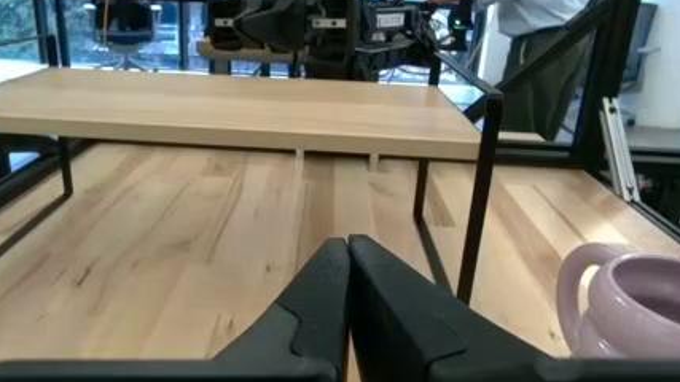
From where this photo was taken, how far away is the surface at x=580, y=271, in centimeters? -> 35.1 centimeters from the camera.
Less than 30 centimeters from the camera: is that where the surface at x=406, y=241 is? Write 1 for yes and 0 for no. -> 0
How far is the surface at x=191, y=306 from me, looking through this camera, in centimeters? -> It's roughly 39.8 centimeters from the lens.
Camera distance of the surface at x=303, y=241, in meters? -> I'd say 0.515 meters.
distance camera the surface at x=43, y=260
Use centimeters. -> Around 44.1 centimeters.
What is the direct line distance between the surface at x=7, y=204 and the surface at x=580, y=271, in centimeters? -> Somewhere around 55.1 centimeters.
